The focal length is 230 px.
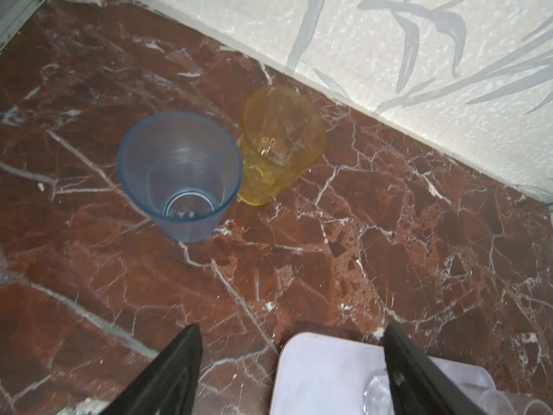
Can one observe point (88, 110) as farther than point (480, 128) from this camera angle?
No

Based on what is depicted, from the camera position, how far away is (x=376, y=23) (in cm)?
35.0

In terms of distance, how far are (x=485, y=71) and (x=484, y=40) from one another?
0.056 m

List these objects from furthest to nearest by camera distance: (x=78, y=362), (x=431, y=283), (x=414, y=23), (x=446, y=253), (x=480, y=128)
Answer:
(x=480, y=128)
(x=446, y=253)
(x=431, y=283)
(x=414, y=23)
(x=78, y=362)

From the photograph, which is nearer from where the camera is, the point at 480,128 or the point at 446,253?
the point at 446,253

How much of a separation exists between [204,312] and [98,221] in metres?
0.152

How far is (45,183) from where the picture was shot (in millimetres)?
272

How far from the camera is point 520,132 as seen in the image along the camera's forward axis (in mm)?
450

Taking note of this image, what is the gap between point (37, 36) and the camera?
312 mm

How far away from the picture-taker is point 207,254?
298mm

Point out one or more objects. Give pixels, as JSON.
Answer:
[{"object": "amber glass", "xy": [280, 144]}, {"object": "blue-grey tumbler", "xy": [179, 172]}]

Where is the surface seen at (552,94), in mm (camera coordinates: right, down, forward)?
(490, -188, 372)

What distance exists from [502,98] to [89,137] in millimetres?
663

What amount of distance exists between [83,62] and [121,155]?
25.5 centimetres

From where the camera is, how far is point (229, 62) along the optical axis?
389mm

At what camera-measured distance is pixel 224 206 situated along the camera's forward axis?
175 mm

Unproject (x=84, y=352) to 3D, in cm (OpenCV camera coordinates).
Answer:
(-18.5, 13.2, 24.2)

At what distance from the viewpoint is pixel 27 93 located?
29.2 centimetres
